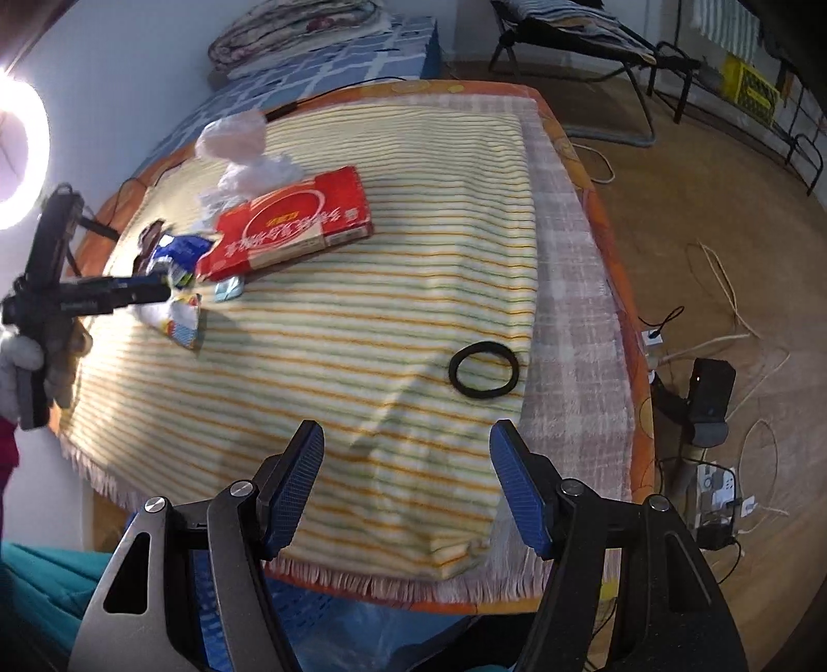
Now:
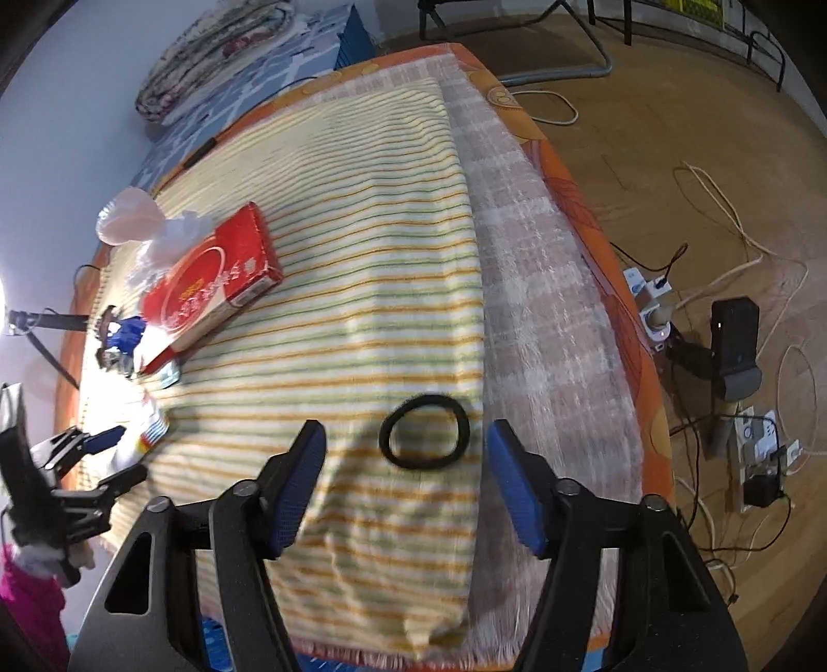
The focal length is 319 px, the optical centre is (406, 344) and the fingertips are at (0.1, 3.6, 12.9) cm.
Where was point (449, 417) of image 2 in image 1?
[501, 363]
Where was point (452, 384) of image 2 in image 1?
[507, 341]
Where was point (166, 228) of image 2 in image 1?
[262, 161]
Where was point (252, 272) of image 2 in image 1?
[353, 219]
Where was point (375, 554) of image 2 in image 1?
[420, 470]
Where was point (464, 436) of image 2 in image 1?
[514, 377]
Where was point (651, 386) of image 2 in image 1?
[643, 384]
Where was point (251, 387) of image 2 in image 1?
[325, 313]
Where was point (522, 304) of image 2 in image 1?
[562, 300]
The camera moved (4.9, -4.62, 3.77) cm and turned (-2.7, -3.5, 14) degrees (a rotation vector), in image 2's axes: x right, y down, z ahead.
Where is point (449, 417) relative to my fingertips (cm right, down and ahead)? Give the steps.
In image 1: (501, 363)
Lens distortion: small
With the camera's turn undone = (501, 363) rotated by (2.7, 3.5, -14) degrees = (522, 322)
Disparity in y = 322 - 417 = -95 px
Pixels from centre = 322 - 344 = -22 px
Depth = (focal length × move down - pixels from centre × move ahead) / disparity = (319 × (-4.62) - (-22) × 3.77) / (-95) = (-1473.78 - (-82.94)) / (-95) = -1390.84 / (-95) = 14.6 cm
Right of the camera = (x - centre x) × depth / focal length = (449 - 406) × 14.6 / 319 = 2.0 cm
Down from the camera = (y - centre y) × depth / focal length = (417 - 344) × 14.6 / 319 = 3.3 cm
From the fingertips = (right, down, depth) - fingertips = (2.0, 3.3, 14.6) - (0.1, 3.6, 12.9) = (1.9, -0.3, 1.7) cm
Is that point where the fingertips would close? no
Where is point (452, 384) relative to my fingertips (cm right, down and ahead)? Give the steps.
In image 1: (507, 341)
Lens distortion: small
With the camera's turn undone = (507, 341) rotated by (2.7, 3.5, -14) degrees = (523, 298)
Disparity in y = 298 - 384 = -86 px
Pixels from centre = 298 - 344 = -46 px
Depth = (focal length × move down - pixels from centre × move ahead) / disparity = (319 × (-4.62) - (-46) × 3.77) / (-86) = (-1473.78 - (-173.42)) / (-86) = -1300.36 / (-86) = 15.1 cm
Right of the camera = (x - centre x) × depth / focal length = (452 - 406) × 15.1 / 319 = 2.2 cm
Down from the camera = (y - centre y) × depth / focal length = (384 - 344) × 15.1 / 319 = 1.9 cm
From the fingertips = (right, down, depth) - fingertips = (2.2, 1.9, 15.1) - (0.1, 3.6, 12.9) = (2.1, -1.7, 2.2) cm
Is that point where the fingertips would close? no
